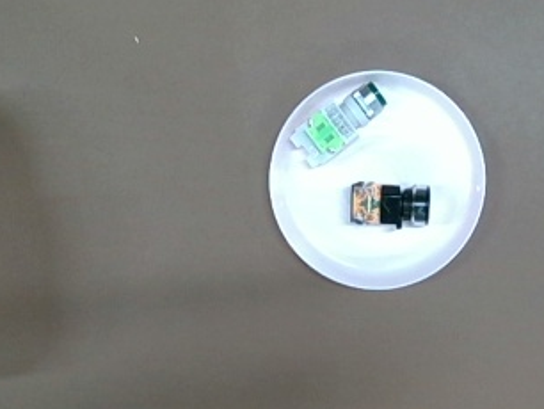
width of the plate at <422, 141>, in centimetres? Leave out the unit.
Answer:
18.5
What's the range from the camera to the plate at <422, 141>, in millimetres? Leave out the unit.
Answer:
593
